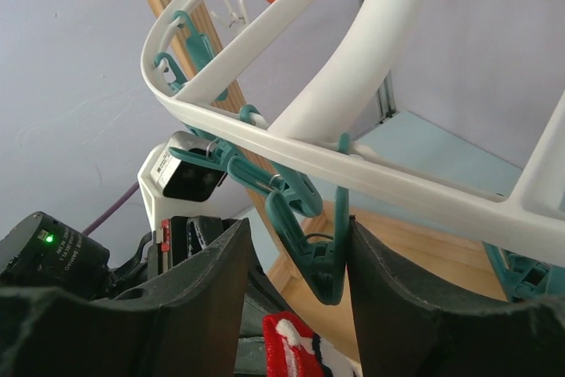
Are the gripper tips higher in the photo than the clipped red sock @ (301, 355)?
yes

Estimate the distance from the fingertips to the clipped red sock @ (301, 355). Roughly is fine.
roughly 0.07 m

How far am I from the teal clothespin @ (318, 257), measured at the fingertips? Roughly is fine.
roughly 0.02 m

